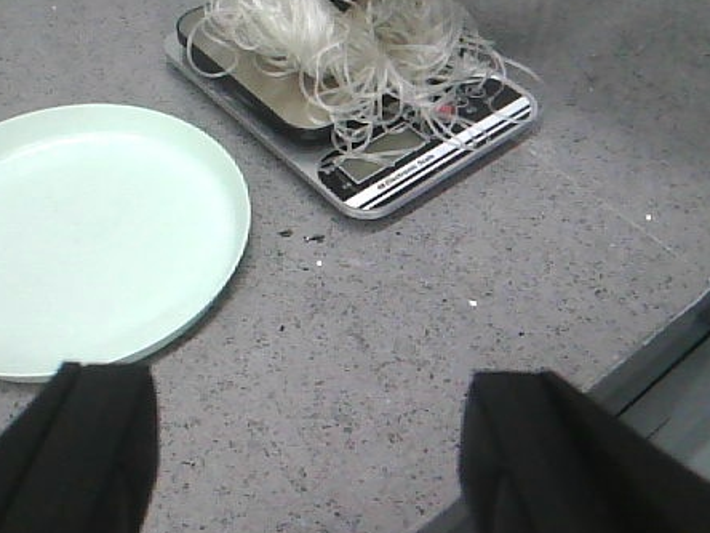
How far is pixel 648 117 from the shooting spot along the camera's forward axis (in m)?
0.494

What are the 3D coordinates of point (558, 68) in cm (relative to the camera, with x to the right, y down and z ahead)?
(13.5, -13.1, 52.4)

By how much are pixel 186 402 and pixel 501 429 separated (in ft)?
0.893

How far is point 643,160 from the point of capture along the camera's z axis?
46.8cm

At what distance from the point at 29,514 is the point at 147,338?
281 millimetres

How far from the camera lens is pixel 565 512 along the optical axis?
86mm

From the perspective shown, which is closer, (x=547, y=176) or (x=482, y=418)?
(x=482, y=418)

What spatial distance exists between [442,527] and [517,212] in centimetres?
18.0

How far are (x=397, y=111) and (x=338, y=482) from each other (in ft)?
0.704

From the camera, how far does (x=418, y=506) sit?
32.7 cm

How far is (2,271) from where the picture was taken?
387mm

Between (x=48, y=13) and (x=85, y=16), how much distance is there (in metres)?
0.027

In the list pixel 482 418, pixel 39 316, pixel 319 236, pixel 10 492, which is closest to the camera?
pixel 10 492

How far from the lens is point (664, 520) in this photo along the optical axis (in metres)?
0.078

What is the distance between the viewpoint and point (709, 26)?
1.837ft

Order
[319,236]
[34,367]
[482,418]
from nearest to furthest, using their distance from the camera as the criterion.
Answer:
[482,418]
[34,367]
[319,236]

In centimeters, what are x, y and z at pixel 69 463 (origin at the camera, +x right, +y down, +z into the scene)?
(-3.1, 2.2, 8.6)

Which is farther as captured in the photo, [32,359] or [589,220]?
[589,220]

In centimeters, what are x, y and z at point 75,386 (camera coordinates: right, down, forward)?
(-3.6, 1.5, 10.0)

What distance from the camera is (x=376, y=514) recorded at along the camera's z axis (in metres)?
0.324

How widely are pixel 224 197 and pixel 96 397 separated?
329 mm

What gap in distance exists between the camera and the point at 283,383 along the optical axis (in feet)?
1.182
